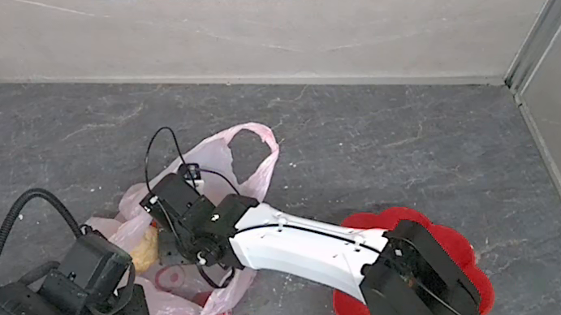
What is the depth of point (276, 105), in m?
1.20
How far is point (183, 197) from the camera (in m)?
0.75
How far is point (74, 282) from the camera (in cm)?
59.4
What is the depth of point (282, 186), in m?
1.07
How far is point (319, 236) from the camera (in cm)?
61.1
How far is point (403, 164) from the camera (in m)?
1.11
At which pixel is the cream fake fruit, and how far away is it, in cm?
(146, 255), 91.6 cm
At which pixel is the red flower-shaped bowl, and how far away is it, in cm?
(459, 248), 95.1 cm
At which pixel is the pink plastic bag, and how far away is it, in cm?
(192, 311), 82.6 cm
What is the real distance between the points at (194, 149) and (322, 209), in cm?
31.7
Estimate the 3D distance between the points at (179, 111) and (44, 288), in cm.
63.2
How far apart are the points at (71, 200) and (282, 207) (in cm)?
37.5
